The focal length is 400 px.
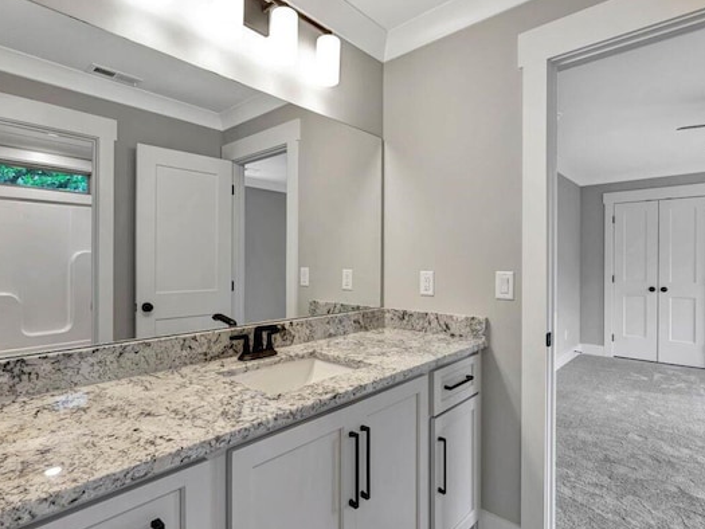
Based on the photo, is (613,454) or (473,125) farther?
(613,454)

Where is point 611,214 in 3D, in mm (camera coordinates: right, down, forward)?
(3503, -688, 5642)

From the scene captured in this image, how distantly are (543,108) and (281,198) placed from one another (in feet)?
3.77

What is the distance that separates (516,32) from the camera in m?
1.72

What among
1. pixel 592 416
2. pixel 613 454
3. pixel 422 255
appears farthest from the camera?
pixel 592 416

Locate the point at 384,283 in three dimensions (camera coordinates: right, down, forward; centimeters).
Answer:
(17, 11, 219)

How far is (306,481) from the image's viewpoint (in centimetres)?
102

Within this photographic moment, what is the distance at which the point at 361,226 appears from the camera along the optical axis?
213 centimetres

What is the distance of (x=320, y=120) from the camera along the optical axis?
1.89 m

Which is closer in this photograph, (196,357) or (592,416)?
(196,357)

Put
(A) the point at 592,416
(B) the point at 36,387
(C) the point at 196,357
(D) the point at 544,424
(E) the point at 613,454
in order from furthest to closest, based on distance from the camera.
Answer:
(A) the point at 592,416 > (E) the point at 613,454 > (D) the point at 544,424 > (C) the point at 196,357 > (B) the point at 36,387

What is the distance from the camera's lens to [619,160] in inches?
187

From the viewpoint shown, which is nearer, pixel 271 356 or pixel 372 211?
pixel 271 356

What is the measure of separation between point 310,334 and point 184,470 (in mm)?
1051

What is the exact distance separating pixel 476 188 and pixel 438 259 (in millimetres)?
374

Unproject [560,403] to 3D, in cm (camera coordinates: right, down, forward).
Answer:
(186, 125, 372)

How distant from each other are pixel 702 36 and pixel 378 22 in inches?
68.8

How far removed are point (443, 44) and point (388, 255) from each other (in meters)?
1.06

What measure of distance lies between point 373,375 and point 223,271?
716 millimetres

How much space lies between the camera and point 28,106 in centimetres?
103

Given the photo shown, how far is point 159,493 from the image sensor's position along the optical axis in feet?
2.39

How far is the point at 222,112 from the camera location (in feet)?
4.90

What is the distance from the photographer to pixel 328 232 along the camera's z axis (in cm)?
200
